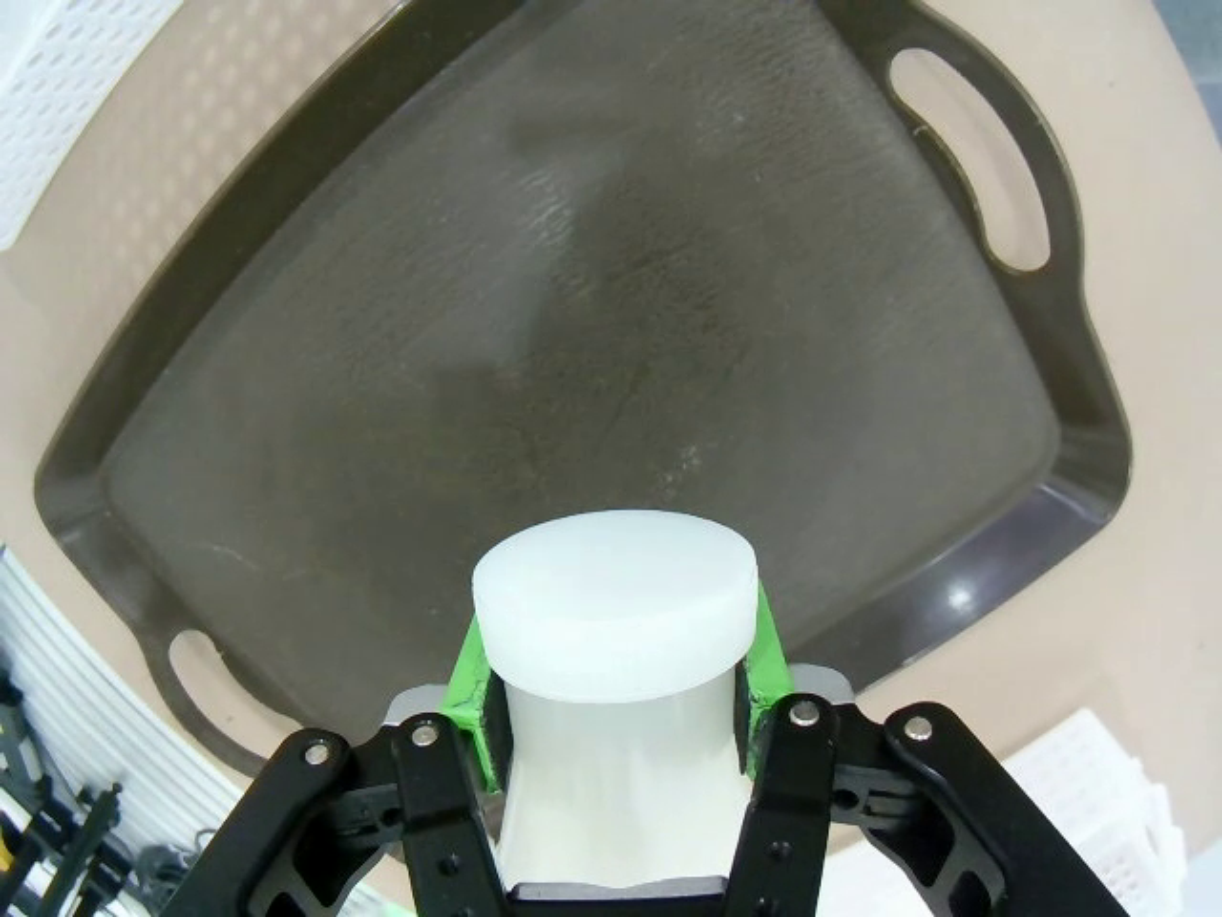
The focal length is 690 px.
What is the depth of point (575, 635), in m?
0.10
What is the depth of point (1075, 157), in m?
0.19
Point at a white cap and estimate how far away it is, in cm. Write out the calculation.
Pixel: (621, 606)
Endpoints: (476, 606), (755, 606)
Size in the image = 755 - 476 = 279 px
True size: about 4.8 cm
Depth = focal length * true size / size in the image = 690 * 4.8 / 279 = 11.9 cm
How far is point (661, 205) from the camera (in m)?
0.21
